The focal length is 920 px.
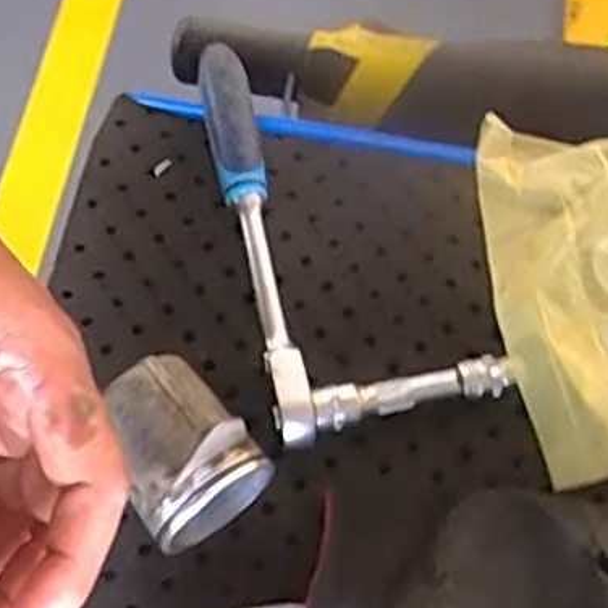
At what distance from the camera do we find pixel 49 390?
24.7 cm

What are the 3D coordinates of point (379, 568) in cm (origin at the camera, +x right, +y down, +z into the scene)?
(2.7, 9.4, 32.8)

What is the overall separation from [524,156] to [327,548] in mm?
204

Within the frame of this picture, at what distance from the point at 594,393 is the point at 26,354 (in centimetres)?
21.3

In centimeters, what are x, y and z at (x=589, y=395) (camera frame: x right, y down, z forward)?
(10.9, 3.5, 35.1)

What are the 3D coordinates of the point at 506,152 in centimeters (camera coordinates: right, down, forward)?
(9.4, -7.0, 42.3)

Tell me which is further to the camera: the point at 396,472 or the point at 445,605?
the point at 396,472

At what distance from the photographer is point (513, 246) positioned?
38.3cm

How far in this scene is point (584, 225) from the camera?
40.5cm

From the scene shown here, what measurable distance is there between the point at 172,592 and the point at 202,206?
166mm

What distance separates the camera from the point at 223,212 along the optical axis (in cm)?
41.0

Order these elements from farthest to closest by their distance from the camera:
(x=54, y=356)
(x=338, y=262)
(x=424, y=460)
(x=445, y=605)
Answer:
(x=338, y=262) → (x=424, y=460) → (x=445, y=605) → (x=54, y=356)

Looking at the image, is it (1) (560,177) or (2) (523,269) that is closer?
(2) (523,269)

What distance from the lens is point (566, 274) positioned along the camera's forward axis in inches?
14.83

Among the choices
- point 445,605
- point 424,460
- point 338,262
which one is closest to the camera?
point 445,605

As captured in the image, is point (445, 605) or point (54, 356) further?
point (445, 605)

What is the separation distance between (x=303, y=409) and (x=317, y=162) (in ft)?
0.44

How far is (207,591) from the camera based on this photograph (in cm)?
35.0

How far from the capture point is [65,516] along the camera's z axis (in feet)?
0.81

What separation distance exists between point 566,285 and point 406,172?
0.329 feet

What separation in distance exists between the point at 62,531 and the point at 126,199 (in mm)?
196

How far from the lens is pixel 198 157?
0.42 m

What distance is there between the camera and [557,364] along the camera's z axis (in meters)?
0.35
